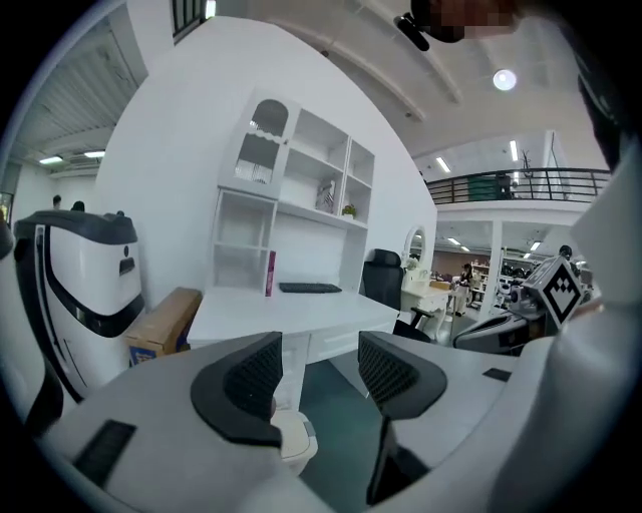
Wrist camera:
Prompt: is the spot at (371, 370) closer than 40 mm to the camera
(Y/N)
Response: N

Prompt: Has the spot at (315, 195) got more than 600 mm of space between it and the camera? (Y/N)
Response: Y

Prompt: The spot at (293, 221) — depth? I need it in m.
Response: Somewhere near 1.126 m.

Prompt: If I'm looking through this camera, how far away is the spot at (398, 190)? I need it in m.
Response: 1.718 m, roughly.

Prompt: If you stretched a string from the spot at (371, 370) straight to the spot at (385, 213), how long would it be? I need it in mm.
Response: About 1786 mm apart.

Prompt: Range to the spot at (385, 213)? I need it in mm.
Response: It's 1620 mm away.

